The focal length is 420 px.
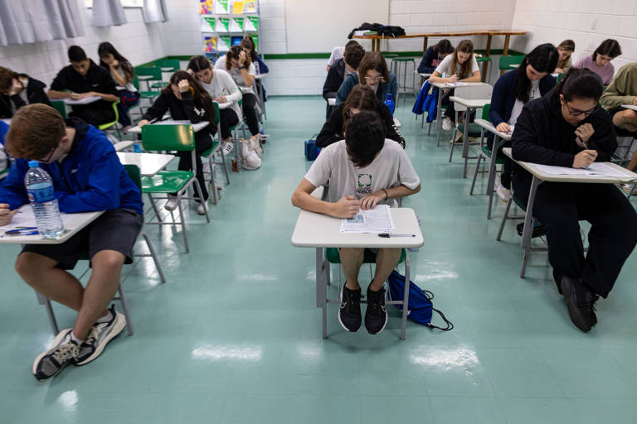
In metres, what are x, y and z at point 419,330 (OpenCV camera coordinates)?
(0.52, 0.62, 2.20)

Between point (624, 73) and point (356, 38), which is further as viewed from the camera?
point (356, 38)

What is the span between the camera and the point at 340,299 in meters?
2.38

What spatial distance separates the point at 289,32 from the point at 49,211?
7.03 m

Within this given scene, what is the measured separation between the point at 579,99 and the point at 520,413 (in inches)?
60.4

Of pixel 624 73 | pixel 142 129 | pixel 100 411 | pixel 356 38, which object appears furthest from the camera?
pixel 356 38

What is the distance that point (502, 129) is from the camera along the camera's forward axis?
118 inches

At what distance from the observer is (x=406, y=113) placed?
6969 mm

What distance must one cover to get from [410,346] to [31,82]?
408 cm

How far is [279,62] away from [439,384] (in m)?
7.39

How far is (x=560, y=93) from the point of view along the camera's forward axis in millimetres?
2311

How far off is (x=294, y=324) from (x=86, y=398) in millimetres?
993

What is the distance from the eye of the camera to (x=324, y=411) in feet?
5.70

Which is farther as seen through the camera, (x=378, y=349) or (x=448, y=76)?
(x=448, y=76)

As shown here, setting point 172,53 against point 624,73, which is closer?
point 624,73

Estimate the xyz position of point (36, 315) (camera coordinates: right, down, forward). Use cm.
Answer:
(-158, 58, 238)

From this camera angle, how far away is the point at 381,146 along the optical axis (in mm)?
1865

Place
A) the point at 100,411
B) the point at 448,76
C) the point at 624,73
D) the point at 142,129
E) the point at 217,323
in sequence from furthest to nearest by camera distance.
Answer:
the point at 448,76 > the point at 624,73 > the point at 142,129 > the point at 217,323 > the point at 100,411

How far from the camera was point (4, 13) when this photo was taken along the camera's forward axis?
400 centimetres

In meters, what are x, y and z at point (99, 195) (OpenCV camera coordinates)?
(-1.00, -0.07, 1.94)

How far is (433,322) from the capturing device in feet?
7.35

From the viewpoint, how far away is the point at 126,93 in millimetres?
5273

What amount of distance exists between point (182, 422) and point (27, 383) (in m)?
0.80
